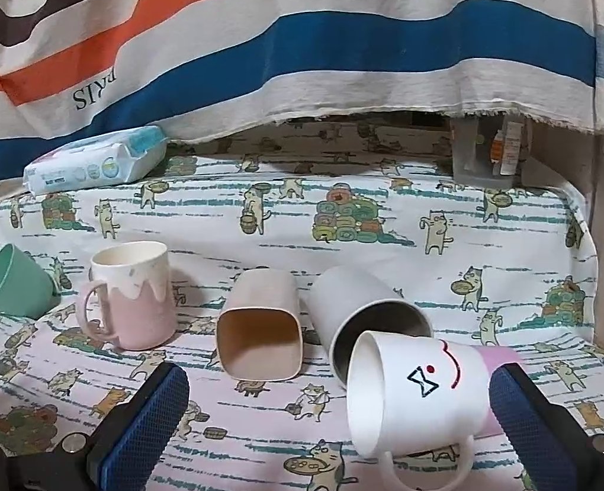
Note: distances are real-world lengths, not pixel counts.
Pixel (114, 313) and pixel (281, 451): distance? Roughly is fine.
Around 202 millimetres.
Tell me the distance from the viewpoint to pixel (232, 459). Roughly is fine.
Around 202 millimetres.
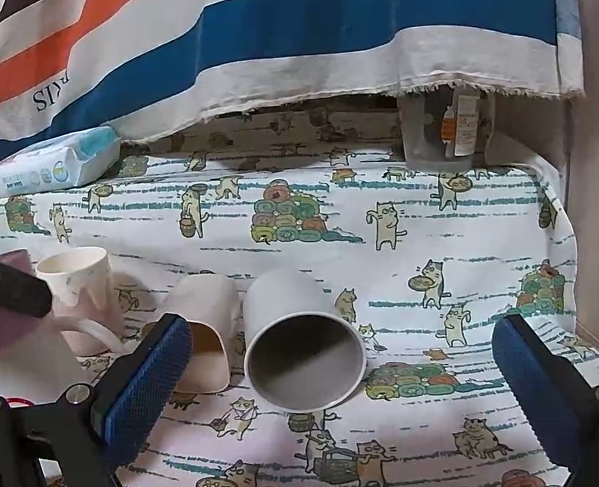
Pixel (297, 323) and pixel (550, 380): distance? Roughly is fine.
Around 277 millimetres.
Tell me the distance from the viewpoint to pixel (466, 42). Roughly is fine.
Around 237 millimetres.
